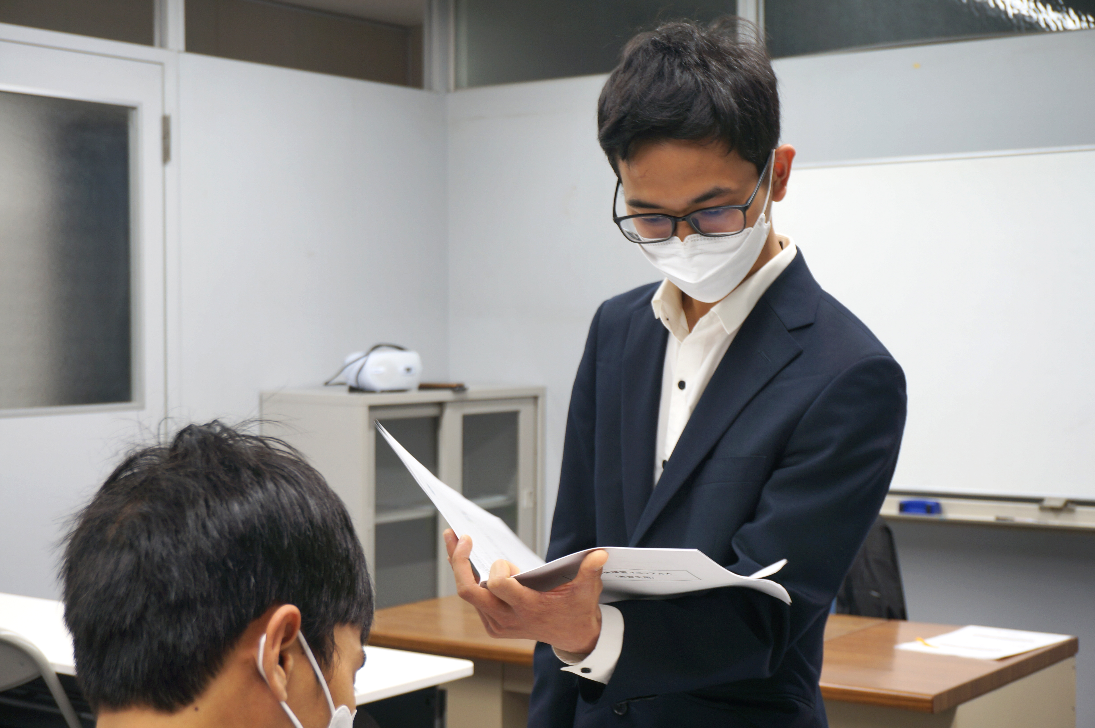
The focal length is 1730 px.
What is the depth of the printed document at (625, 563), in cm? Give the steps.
Opposite edges: (403, 464), (790, 598)
Actual size ≈ 40.0 cm
Size in the image = sqrt((790 - 403)^2 + (598 - 464)^2) = 410 px
Depth = focal length * actual size / size in the image = 1730 * 40.0 / 410 = 168.8 cm
